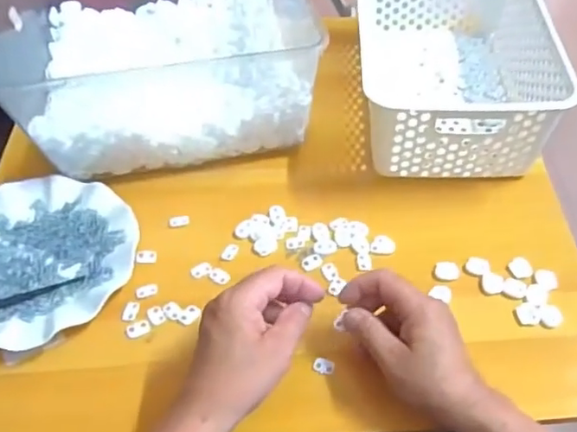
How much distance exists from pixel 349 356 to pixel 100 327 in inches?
8.64

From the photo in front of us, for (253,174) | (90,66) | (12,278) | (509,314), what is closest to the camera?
(509,314)

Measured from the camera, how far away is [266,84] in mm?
634

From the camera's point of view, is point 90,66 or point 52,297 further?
point 90,66

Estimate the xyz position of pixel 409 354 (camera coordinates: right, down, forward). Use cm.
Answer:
(9.0, 10.4, 39.1)

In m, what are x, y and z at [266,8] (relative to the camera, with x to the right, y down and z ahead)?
(-0.023, -0.259, 0.731)

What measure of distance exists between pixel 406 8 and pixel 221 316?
0.533 m

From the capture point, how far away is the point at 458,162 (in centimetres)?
56.0

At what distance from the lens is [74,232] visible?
56.0cm

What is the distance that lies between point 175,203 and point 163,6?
0.299 m

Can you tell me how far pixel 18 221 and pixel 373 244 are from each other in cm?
34.6

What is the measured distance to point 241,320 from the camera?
0.381 meters

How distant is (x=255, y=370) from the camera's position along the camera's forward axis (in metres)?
0.371

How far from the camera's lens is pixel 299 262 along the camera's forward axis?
1.748ft

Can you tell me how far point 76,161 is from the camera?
0.578 m

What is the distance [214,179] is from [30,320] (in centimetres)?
22.2

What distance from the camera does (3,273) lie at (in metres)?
0.541

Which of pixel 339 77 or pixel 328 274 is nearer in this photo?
pixel 328 274

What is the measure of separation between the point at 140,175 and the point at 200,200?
0.072 m

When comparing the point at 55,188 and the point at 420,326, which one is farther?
the point at 55,188

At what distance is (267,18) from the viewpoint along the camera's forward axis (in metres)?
0.721

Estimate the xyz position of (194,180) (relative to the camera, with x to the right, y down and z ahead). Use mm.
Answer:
(-97, -35, 612)

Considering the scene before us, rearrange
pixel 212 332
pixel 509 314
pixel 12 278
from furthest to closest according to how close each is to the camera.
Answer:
pixel 12 278
pixel 509 314
pixel 212 332
